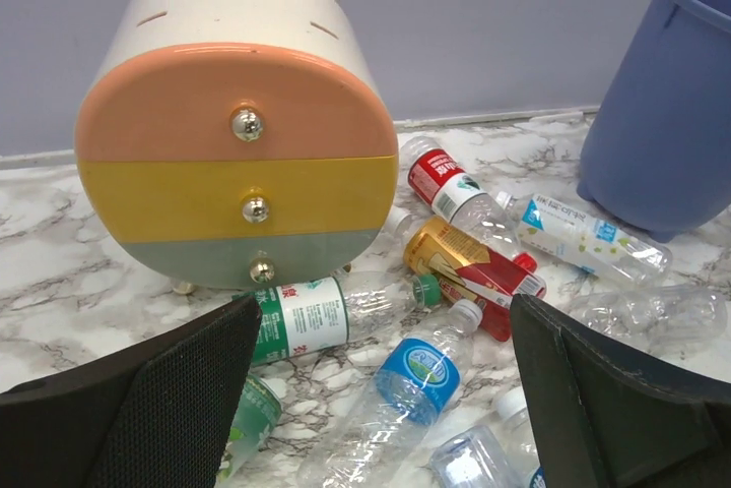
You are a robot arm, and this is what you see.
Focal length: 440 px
- To move the view from the green label @ (259, 409) over to the blue label @ (417, 361), should the frame pan left or right?
- right
- Which direction, left or right as seen in the image, should the green label @ (259, 409) be nudged to get it closer to the blue label @ (417, 361)?
- right
- If a gradient fades the image to black at its top edge, which of the white-capped bottle @ (579, 238) or the green label @ (259, 409) would be dimmed more?
- the white-capped bottle
- Someone says the green label @ (259, 409) is farther from the camera than the white-capped bottle @ (579, 238). Are they right?
- no
